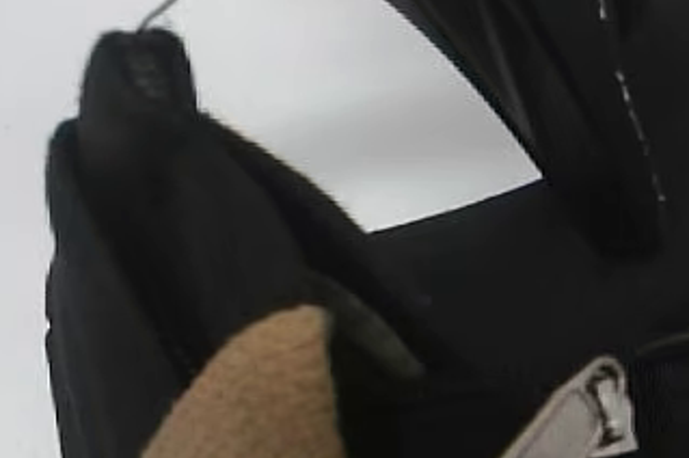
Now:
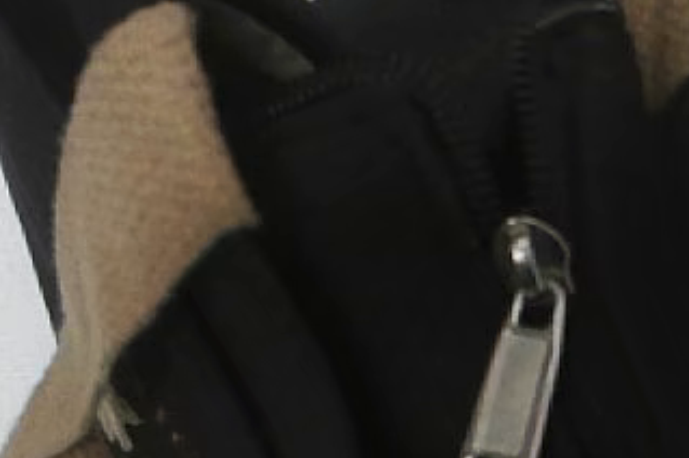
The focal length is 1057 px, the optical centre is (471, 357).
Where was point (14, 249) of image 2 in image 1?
[46, 439]
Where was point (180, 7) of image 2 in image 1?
[318, 312]
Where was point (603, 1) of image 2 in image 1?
out of view
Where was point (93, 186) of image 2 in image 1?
[197, 457]
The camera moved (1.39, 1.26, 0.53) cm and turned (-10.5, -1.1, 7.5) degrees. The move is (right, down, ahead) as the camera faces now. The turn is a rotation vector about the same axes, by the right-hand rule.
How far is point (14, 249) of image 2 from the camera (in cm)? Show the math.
Same point in image 1: (46, 439)
Lens distortion: small
Without the rotation = (46, 439) rotated by (10.5, 1.1, -7.5) degrees = (72, 299)
Disparity in x = 72 - 14 = 58 px
Pixels from centre = 72 - 471 = -399 px
Depth = (focal length * move right - pixels from centre * move ahead) / disparity = (1057 * 1.39 - (-399) * 0.53) / 58 = (1469.23 - (-211.47)) / 58 = 1680.7 / 58 = 29.0 cm
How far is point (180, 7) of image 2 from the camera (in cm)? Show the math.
Same point in image 1: (318, 312)
Lens distortion: small
Without the rotation = (318, 312) rotated by (10.5, 1.1, -7.5) degrees = (318, 135)
Disparity in x = 318 - 180 = 138 px
Pixels from centre = 318 - 471 = -153 px
Depth = (focal length * move right - pixels from centre * move ahead) / disparity = (1057 * 1.39 - (-153) * 0.53) / 138 = (1469.23 - (-81.09)) / 138 = 1550.32 / 138 = 11.2 cm
